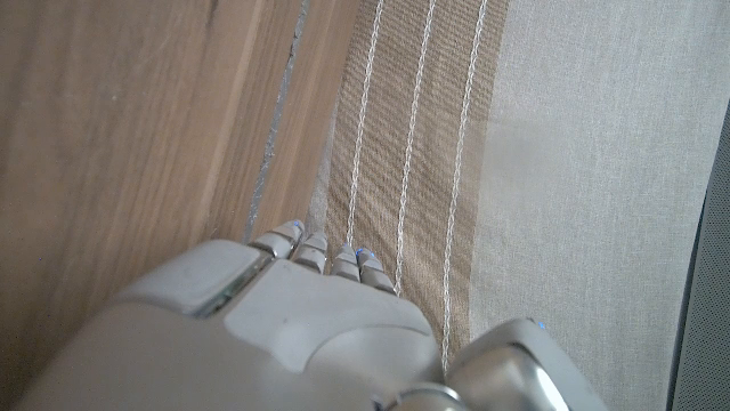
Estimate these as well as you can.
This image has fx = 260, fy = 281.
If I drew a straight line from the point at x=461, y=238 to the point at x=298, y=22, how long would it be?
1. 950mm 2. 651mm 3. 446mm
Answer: 3
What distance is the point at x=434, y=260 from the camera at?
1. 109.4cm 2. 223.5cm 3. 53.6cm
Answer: 3
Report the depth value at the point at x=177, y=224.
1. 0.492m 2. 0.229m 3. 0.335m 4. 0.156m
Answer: 4
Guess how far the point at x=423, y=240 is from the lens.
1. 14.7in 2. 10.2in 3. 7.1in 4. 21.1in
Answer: 4
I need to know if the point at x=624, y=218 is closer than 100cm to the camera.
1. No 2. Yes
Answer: 2
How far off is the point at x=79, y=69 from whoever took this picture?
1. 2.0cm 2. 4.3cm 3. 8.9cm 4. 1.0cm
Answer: 3
